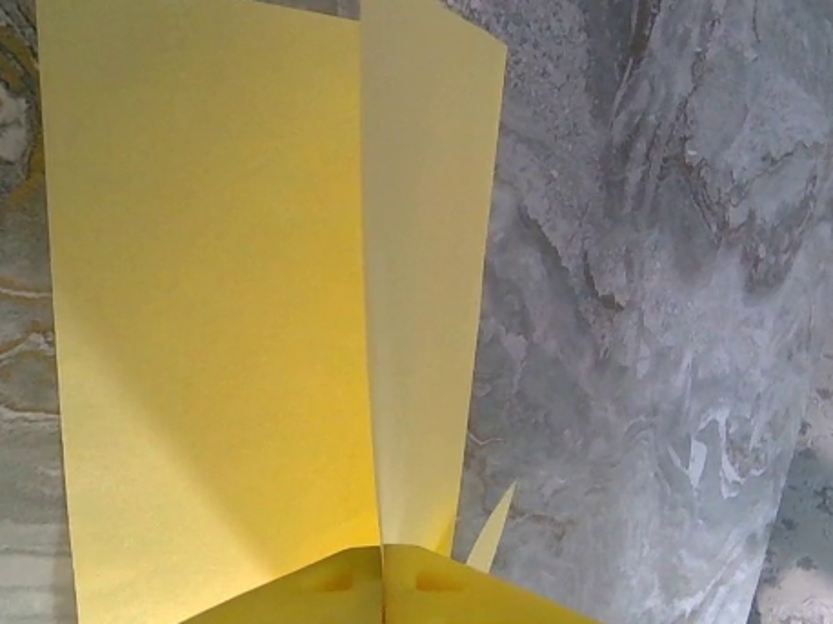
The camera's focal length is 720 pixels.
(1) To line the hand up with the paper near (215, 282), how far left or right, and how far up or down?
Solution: Just 2.6 centimetres left and 2.8 centimetres up.
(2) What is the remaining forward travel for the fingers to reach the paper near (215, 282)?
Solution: 3.6 centimetres ahead.
